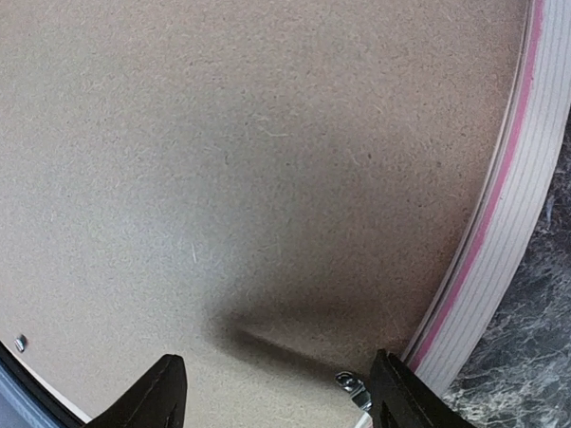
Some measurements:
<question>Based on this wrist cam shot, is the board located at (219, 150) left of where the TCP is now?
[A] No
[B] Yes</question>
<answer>B</answer>
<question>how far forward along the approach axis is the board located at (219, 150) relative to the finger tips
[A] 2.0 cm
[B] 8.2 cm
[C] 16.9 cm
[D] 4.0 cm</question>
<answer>D</answer>
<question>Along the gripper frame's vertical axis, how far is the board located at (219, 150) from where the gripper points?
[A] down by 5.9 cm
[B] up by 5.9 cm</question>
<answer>B</answer>
